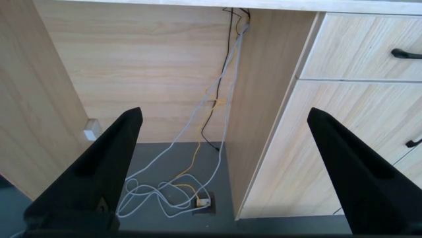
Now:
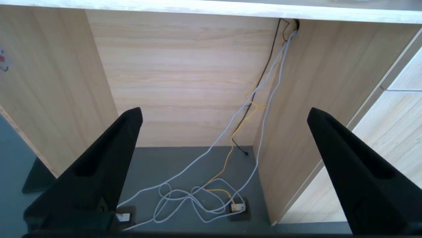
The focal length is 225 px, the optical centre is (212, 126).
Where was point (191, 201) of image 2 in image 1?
[157, 197]
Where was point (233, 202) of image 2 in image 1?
[197, 197]
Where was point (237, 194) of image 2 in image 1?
[202, 189]
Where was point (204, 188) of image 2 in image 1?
[171, 183]
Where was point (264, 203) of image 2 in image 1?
[230, 198]
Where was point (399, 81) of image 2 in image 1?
[308, 70]
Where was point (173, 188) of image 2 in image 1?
[140, 184]
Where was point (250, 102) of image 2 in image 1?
[216, 97]
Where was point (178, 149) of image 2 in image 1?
[149, 145]
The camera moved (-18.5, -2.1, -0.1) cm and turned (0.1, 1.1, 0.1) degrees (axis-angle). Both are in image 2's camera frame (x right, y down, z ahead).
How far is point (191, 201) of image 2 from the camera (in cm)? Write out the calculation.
In image 1: (157, 197)
Lens distortion: small
Corrected for the turn = (157, 197) rotated by (-0.1, -1.1, -0.1) degrees = (152, 198)
Shift in x = 152 - 191 = -39 px
Pixels from centre = 152 - 212 = -60 px
Depth = (focal length * move right - pixels from centre * move ahead) / shift = (225 * (-18.5) - (-60) * (-0.1)) / (-39) = (-4162.5 - 6) / (-39) = -4168.5 / (-39) = 106.9 cm
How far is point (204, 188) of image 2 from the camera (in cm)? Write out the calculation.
In image 1: (171, 183)
Lens distortion: small
Corrected for the turn = (171, 183) rotated by (-0.1, -1.1, -0.1) degrees = (167, 184)
Shift in x = 167 - 204 = -37 px
Pixels from centre = 167 - 212 = -45 px
Depth = (focal length * move right - pixels from centre * move ahead) / shift = (225 * (-18.5) - (-45) * (-0.1)) / (-37) = (-4162.5 - 4.5) / (-37) = -4167 / (-37) = 112.6 cm
